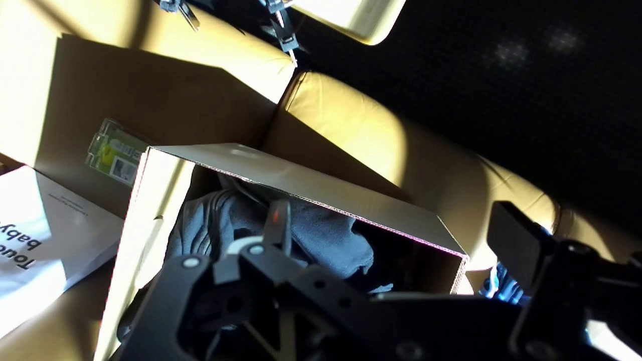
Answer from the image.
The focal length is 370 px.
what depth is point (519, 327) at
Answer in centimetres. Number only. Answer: 7.6
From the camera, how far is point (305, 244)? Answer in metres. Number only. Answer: 0.448
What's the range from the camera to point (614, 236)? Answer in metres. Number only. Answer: 0.693
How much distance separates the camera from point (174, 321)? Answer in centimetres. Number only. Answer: 8.5
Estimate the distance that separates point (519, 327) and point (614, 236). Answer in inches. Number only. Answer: 31.6
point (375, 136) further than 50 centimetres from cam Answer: Yes
